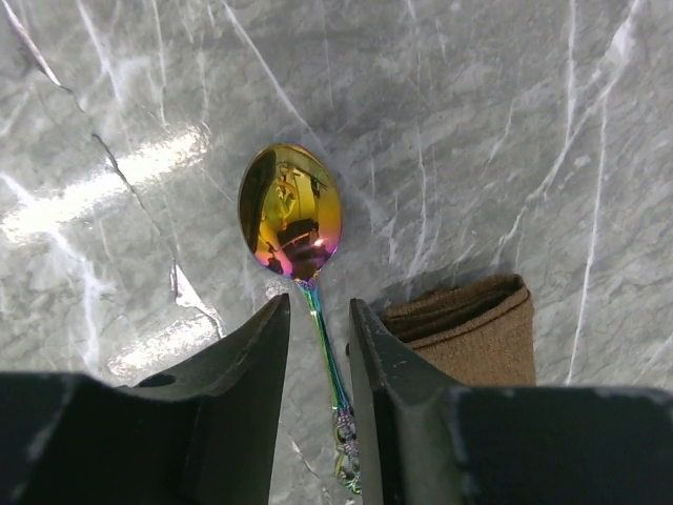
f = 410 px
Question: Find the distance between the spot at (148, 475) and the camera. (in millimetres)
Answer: 45 mm

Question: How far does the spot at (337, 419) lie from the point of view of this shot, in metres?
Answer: 0.225 m

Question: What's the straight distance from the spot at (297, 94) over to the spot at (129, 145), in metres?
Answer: 0.070 m

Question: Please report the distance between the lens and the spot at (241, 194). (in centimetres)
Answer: 15.9 cm

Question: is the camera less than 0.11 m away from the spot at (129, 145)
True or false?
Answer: false

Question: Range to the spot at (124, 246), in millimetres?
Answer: 175 mm

